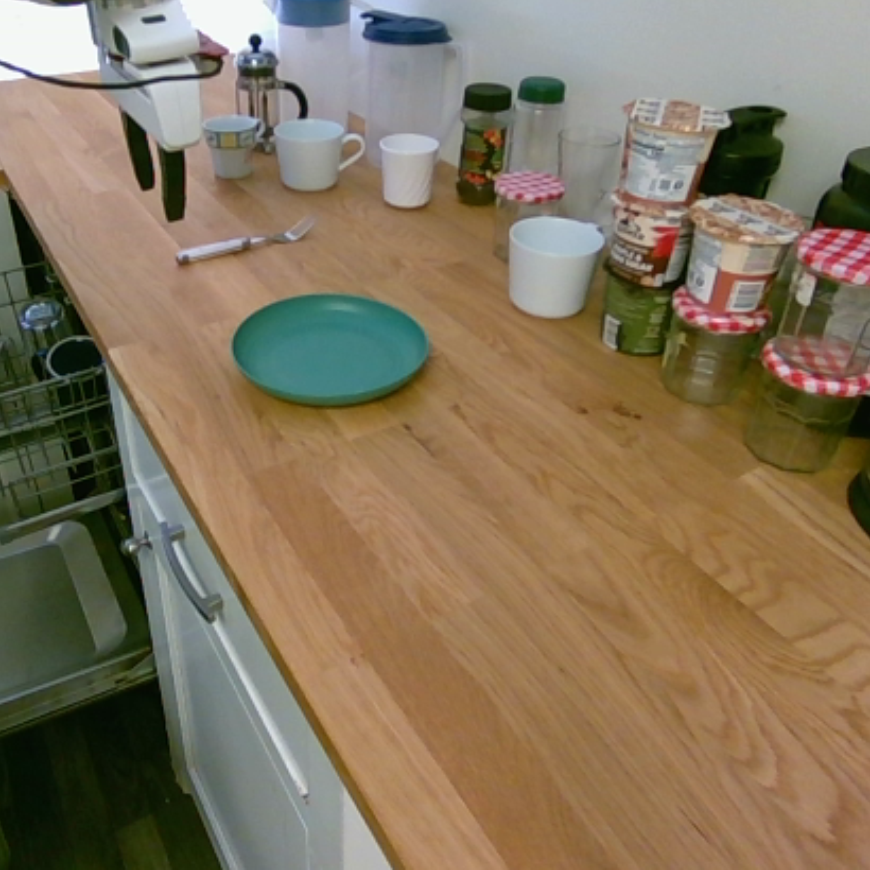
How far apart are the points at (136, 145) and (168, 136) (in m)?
0.15
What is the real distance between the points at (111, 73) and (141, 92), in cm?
9.7
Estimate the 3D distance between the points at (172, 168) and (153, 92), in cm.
10.0
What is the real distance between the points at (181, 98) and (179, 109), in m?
0.01
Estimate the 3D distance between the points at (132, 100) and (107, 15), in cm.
9.3
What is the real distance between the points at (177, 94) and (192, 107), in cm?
1.8
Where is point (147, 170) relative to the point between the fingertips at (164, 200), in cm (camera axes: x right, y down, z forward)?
-2.2, -3.6, 1.5
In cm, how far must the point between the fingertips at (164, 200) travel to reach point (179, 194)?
6.0
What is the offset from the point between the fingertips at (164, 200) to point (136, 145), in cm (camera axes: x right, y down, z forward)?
-2.9, -5.9, -0.7
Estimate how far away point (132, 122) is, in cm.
87.1
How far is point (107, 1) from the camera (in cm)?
72.8
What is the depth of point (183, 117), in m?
0.75
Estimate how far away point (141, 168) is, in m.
0.90
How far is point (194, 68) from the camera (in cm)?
73.9
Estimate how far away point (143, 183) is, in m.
0.91
